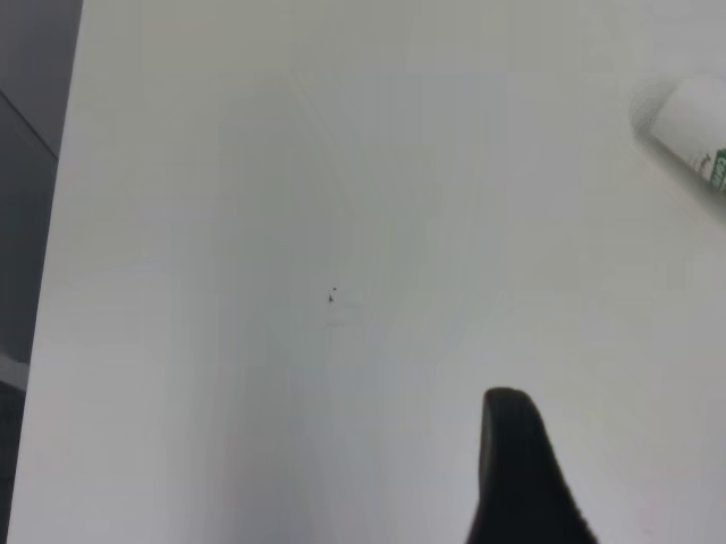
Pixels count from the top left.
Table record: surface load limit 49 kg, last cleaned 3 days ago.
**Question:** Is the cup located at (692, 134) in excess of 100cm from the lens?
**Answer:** no

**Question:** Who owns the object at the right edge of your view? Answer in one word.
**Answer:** Unknown

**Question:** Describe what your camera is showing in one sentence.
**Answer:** A mostly bare, pale tabletop with a white cylindrical object with green markings partly in view at the upper right, and a dark gripper finger reaching in from the bottom.

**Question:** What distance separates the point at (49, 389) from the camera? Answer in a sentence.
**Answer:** From the viewpoint of this photo, the point at (49, 389) is 50.7cm away.

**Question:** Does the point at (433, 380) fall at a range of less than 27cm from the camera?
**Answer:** no

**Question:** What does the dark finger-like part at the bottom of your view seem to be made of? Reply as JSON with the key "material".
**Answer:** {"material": "plastic or rubber"}

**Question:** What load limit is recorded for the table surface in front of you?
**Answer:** 49 kg

